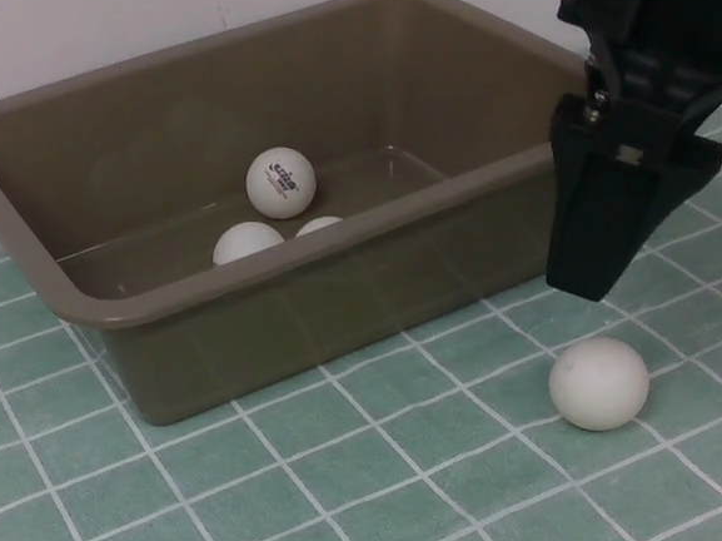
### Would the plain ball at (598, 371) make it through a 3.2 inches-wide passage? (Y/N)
Y

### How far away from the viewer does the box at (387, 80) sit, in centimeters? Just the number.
69.0

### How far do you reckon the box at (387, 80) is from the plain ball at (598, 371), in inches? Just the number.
11.3

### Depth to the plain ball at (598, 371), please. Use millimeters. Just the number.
478

